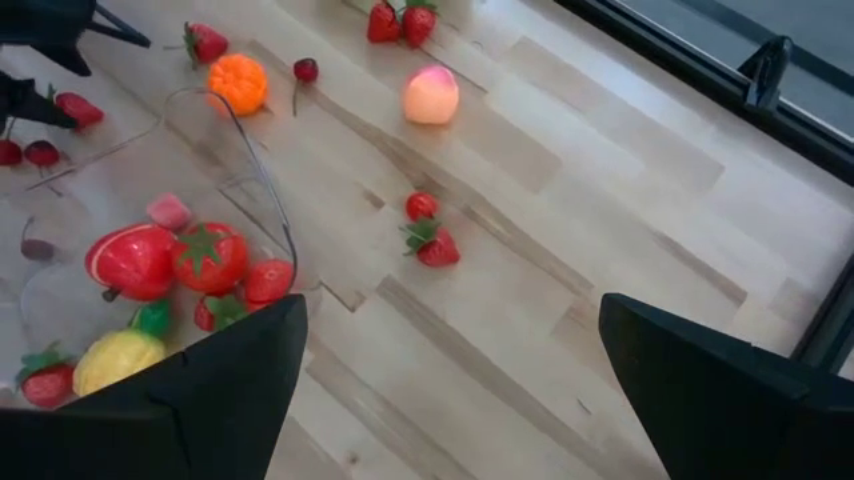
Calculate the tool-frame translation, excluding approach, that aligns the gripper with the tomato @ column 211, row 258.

Left 0.166 metres; down 0.068 metres.

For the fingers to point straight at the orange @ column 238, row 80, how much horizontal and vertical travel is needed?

Left 0.174 metres; up 0.052 metres.

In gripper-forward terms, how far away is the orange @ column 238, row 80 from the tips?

0.306 metres.

